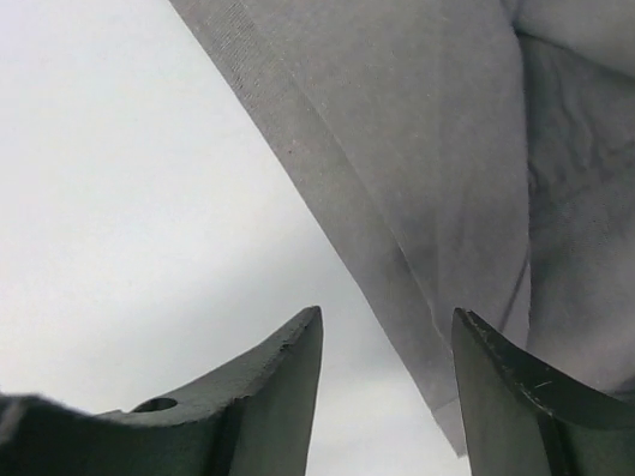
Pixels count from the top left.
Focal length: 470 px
- So is the grey cloth at (532, 150) left of the fingers, or right of them?
- right
- how far do I still have to push forward to be even with the grey cloth at (532, 150)
- 0.062 m
